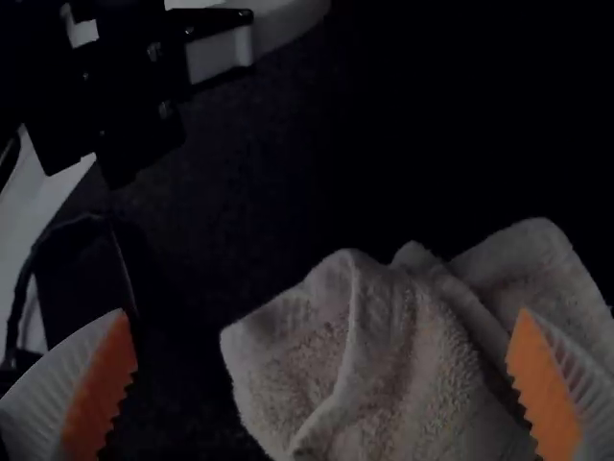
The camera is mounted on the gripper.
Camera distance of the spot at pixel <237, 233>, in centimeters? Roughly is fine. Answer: 29 cm
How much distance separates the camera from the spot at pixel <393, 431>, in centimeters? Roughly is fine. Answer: 16 cm
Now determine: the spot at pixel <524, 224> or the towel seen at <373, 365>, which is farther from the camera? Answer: the spot at pixel <524, 224>
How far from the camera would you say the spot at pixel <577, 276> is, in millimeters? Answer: 173 mm
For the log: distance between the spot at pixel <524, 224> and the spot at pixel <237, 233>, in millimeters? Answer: 158 mm
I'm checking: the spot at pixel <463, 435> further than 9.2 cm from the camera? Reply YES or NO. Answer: YES
